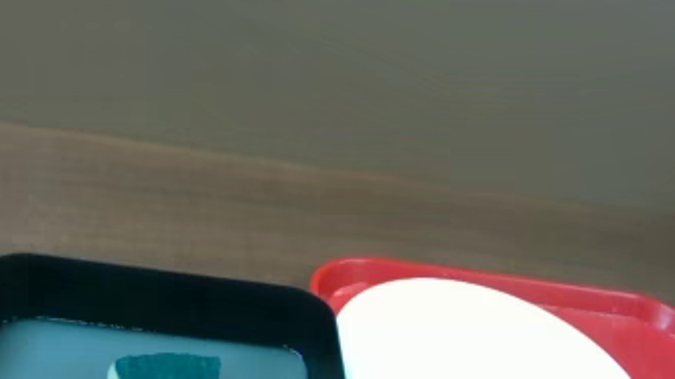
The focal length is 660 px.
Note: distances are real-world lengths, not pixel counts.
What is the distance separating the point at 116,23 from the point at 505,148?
386 mm

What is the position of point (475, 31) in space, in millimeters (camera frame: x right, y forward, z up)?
(125, 612, 143)

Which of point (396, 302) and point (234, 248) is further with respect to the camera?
point (234, 248)

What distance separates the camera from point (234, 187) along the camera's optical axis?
1.847ft

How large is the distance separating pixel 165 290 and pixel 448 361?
17.5 cm

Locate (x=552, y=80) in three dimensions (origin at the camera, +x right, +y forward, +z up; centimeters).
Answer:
(20.6, 64.3, 10.4)

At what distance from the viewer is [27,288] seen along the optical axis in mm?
346

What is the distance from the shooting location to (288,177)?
605 millimetres

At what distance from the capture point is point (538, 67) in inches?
25.04

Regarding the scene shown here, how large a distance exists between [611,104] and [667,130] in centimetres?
7.6

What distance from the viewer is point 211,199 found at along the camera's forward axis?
0.532m

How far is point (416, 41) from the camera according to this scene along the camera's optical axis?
60.8 centimetres

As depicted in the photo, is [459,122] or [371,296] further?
[459,122]

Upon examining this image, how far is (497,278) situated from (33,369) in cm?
31.8

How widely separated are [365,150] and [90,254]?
0.996 feet

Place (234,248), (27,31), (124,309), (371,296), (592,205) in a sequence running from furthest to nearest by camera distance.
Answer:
(592,205), (27,31), (234,248), (371,296), (124,309)

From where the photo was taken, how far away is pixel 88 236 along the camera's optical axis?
0.446m

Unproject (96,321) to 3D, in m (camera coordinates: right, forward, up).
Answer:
(-0.134, 0.357, -0.073)

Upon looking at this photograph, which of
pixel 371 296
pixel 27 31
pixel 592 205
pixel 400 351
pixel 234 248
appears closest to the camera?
pixel 400 351

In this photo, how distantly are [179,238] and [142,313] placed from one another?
115mm

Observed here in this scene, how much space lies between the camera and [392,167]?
66.2 cm

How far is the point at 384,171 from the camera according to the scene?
0.662 meters
